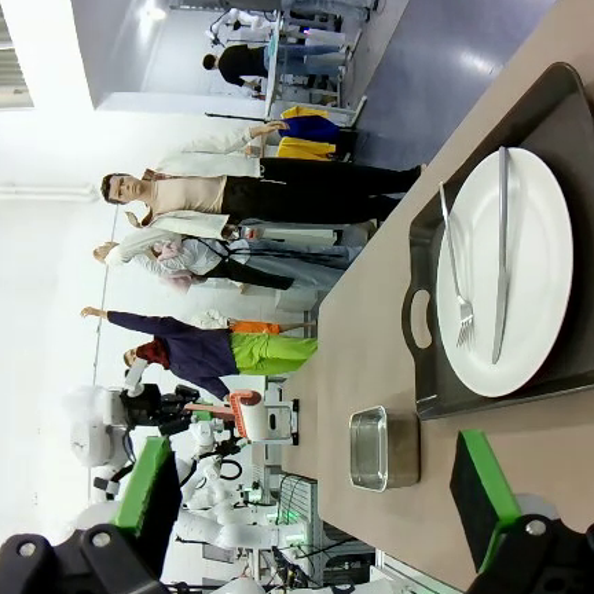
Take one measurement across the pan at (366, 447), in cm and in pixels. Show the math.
Physical size ~ 12.1 cm
Opposite edges: (385, 407), (385, 490)
Size in pixels = 490 - 407 = 83 px
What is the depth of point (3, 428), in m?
4.710
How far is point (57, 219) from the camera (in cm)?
525.9
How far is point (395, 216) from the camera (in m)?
0.878
